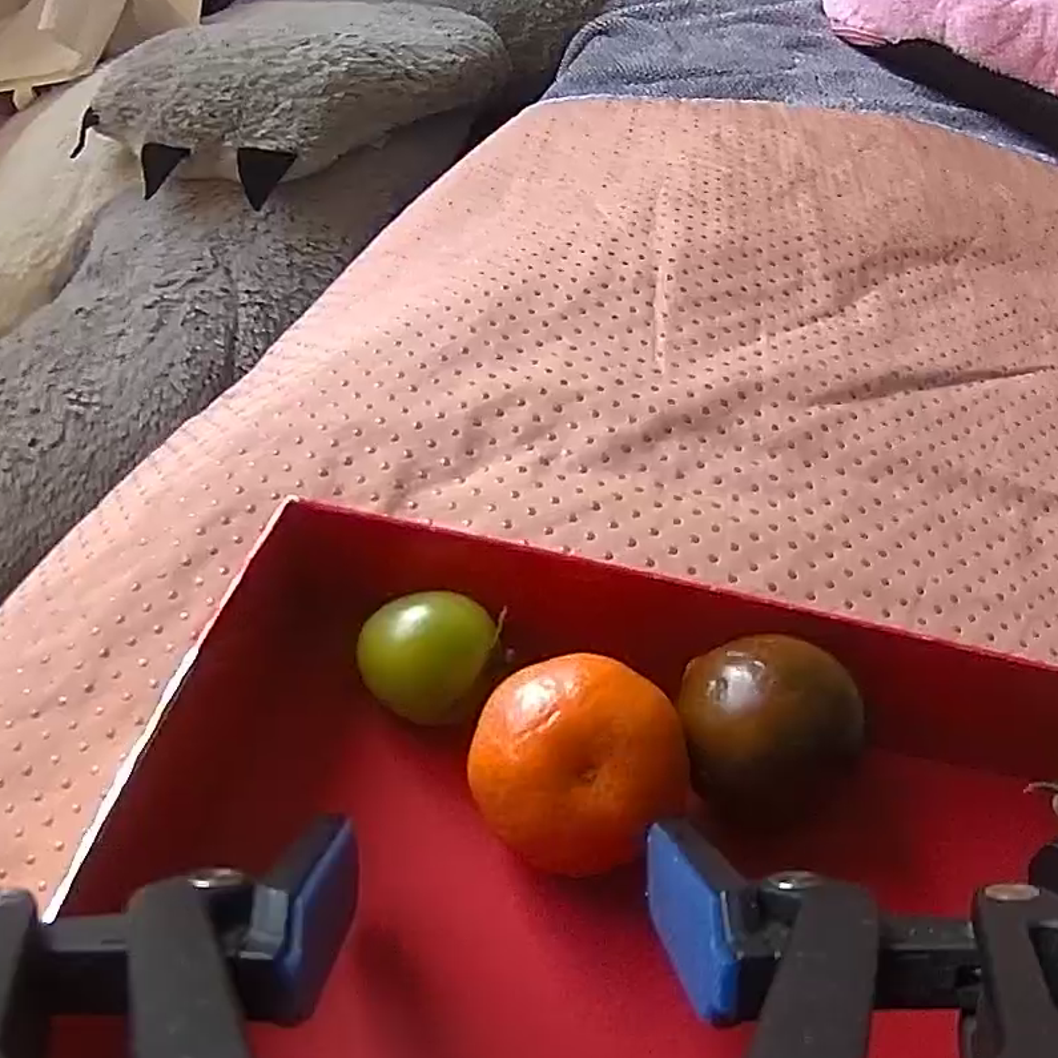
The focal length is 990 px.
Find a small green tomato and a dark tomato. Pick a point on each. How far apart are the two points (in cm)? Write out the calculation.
Small green tomato: at (427, 658), depth ≈ 18.8 cm
Dark tomato: at (773, 727), depth ≈ 17.2 cm
Difference across the image ≈ 6.4 cm
Depth difference = 18.8 - 17.2 = 1.6 cm
Distance = √(difference across the image² + depth difference²) = √(6.4² + 1.6²) = 6.6 cm
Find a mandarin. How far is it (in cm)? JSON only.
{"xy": [576, 764], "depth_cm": 16.4}
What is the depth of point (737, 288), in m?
0.310
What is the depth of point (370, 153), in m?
0.696
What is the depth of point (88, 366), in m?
0.601
